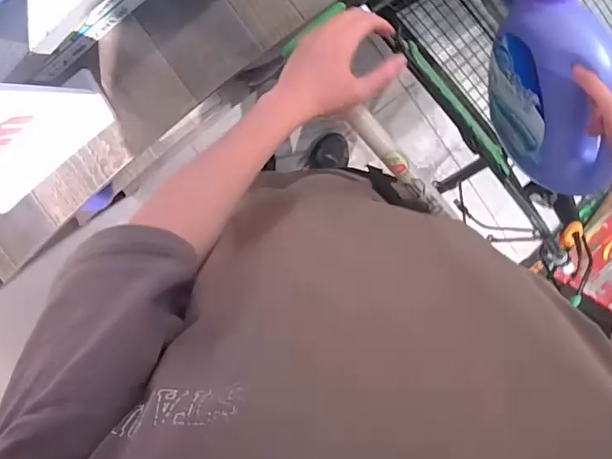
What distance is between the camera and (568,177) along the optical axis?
538mm

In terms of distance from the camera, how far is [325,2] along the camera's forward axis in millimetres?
593

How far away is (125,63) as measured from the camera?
23.47 inches

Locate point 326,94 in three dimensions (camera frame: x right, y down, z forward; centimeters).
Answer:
(1.8, -12.6, 47.1)

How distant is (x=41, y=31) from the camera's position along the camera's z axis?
401mm

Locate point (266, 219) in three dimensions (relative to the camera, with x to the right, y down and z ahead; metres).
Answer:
(-0.035, -0.009, 0.455)

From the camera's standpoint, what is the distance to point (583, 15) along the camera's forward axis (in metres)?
0.440

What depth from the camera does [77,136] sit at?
0.604m

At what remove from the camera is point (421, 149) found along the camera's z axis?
1434mm

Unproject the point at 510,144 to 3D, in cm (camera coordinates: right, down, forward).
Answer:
(26.3, -10.8, 62.1)

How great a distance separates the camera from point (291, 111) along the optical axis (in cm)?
46.5

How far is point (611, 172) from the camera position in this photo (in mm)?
491
